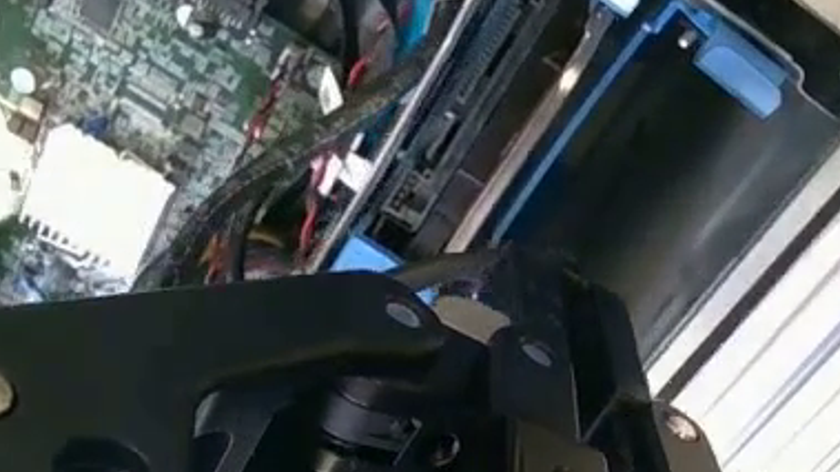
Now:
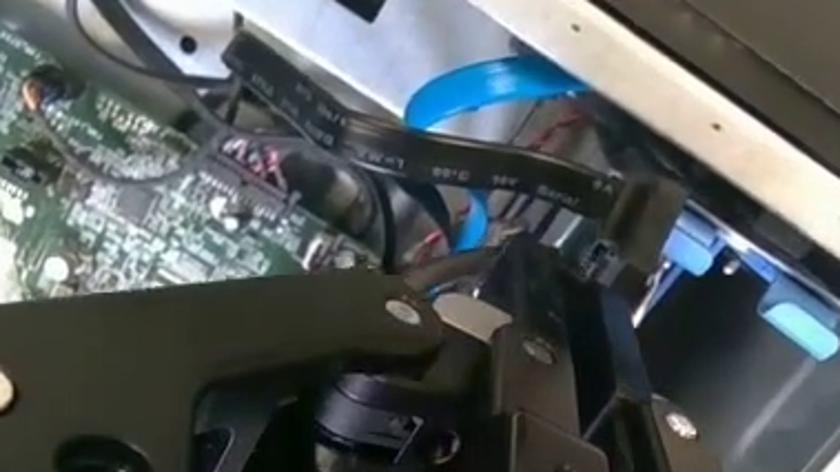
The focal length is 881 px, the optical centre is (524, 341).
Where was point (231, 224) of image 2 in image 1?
[197, 33]
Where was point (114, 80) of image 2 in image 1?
out of view
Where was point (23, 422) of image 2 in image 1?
on the gripper
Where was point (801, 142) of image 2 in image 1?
out of view
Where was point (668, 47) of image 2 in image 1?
out of view
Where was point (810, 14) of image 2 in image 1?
out of view
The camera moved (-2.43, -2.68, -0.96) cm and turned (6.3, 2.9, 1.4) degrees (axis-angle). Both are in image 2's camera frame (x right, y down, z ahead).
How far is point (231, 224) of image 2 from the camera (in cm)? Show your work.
Match in image 1: (197, 33)
Lens distortion: small
Corrected for the turn = (197, 33) rotated by (-6.3, -2.9, -1.4) degrees = (150, 141)
Disparity in y = 141 - 224 = -83 px
Pixels from centre = 141 - 341 = -200 px
Depth = (focal length * move down - pixels from centre * move ahead) / disparity = (881 * (-2.68) - (-200) * (-0.96)) / (-83) = (-2361.08 - 192) / (-83) = -2553.08 / (-83) = 30.8 cm
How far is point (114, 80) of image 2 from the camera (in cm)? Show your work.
Match in image 1: out of view, so can't triangulate
Estimated depth ≈ 29.5 cm
